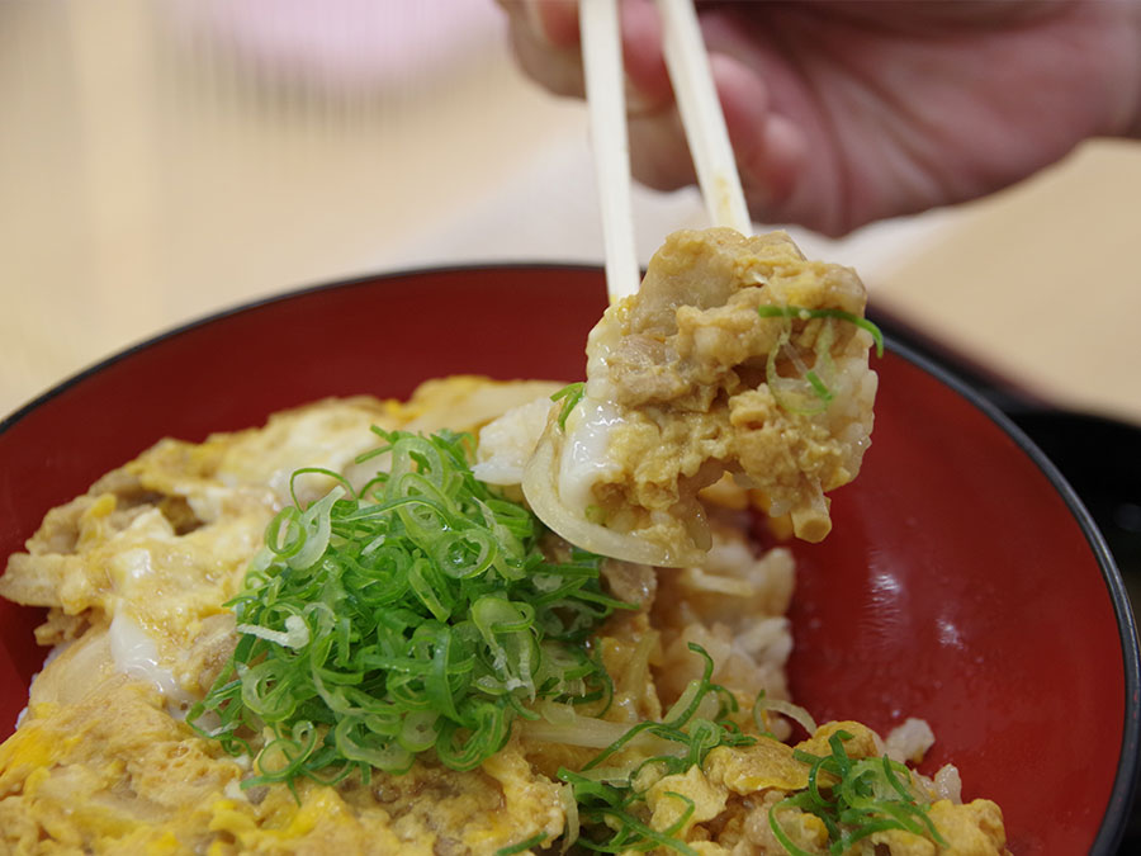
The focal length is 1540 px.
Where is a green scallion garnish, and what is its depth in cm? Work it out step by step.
Pixel: (401, 623)
Edges: (188, 718), (591, 554)
Apparent span = √((591 - 188)² + (718 - 554)²) = 435 px
Actual span ≈ 5.7 cm
Distance = focal length · actual span / apparent span = 1540 · 5.7 / 435 = 20.2 cm
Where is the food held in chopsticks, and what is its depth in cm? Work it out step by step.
Pixel: (705, 400)
Edges: (538, 514), (861, 289)
Apparent span = √((861 - 538)² + (514 - 289)²) = 394 px
Actual span ≈ 4.9 cm
Distance = focal length · actual span / apparent span = 1540 · 4.9 / 394 = 19.2 cm
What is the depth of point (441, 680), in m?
0.19
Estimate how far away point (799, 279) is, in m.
0.19
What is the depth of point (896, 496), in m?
0.26
